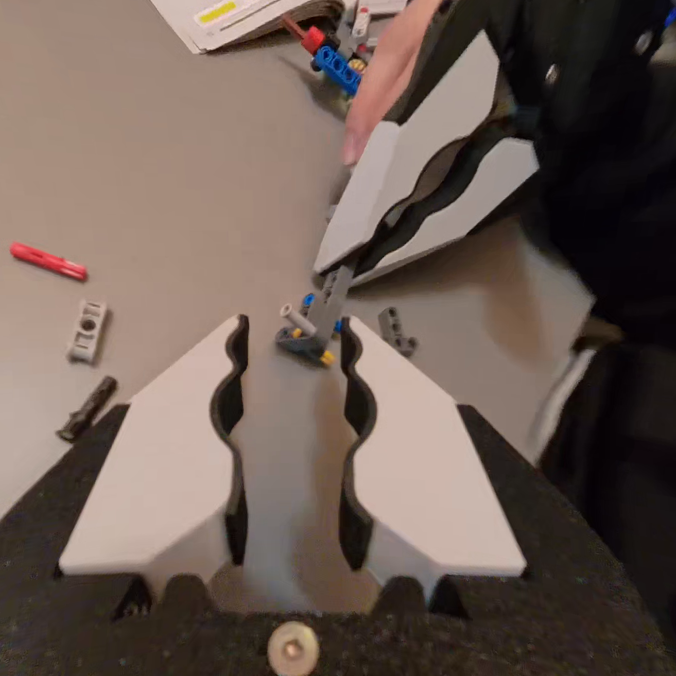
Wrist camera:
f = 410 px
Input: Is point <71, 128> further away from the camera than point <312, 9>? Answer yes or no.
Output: No
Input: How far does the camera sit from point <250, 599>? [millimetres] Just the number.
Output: 131
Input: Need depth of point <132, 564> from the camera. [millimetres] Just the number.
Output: 58
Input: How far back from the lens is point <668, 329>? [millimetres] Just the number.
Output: 334
